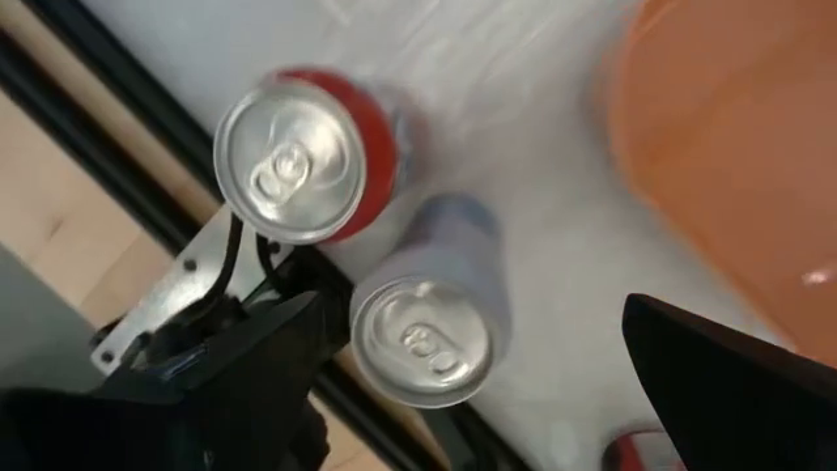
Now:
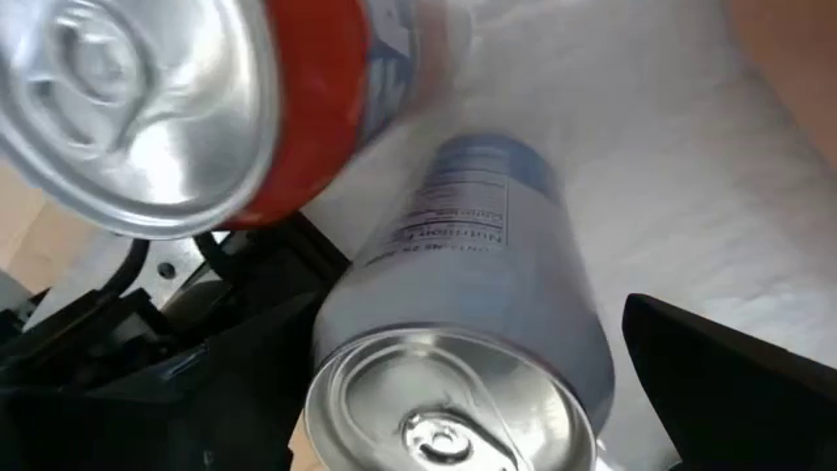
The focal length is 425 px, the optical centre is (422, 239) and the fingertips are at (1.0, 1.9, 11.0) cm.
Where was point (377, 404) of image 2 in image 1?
[391, 324]
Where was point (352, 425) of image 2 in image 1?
[375, 342]
